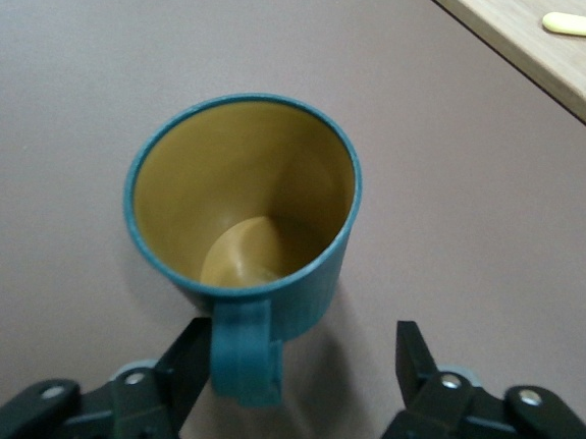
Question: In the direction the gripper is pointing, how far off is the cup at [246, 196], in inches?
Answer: It's 2.1 in.

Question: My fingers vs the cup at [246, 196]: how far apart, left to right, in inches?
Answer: 1.4 in to the left to line up with the cup at [246, 196].

